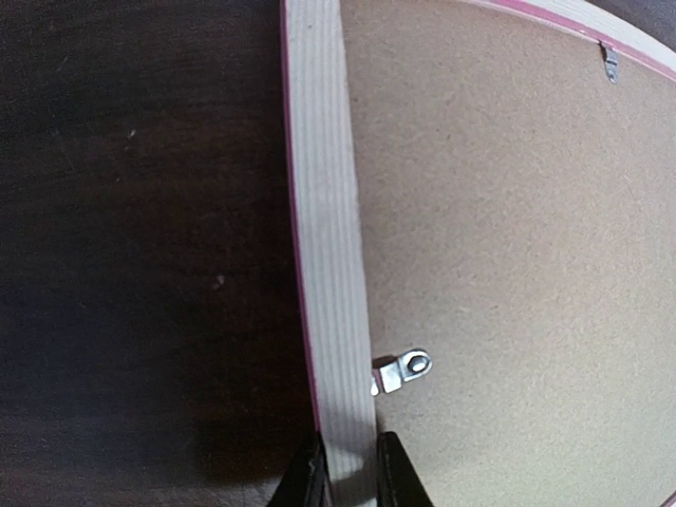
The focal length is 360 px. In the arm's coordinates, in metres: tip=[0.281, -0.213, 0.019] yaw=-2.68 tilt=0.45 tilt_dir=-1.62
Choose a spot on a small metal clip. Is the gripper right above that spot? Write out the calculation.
Small metal clip: pixel (391, 372)
Spot straight below the gripper: (344, 435)
Gap right in the picture ≈ 0.013 m
Gap up in the picture ≈ 0.021 m
Picture right, in the arm's axes = (cos(yaw), sin(yaw)) = (cos(-2.68), sin(-2.68)) = (-0.895, -0.445)
Picture up, in the arm's axes = (-sin(yaw), cos(yaw)) = (0.445, -0.895)
Move = gap right × picture right + gap up × picture up = 0.013 × (-0.895, -0.445) + 0.021 × (0.445, -0.895) = (-0.002, -0.025) m
Goal = tip + move = (0.281, -0.213) + (-0.002, -0.025) = (0.279, -0.238) m
Distance to move = √((-0.002)² + (-0.025)²) = 0.025 m
Lined up (within 0.02 m)? 0.025 ≥ 0.02, so no
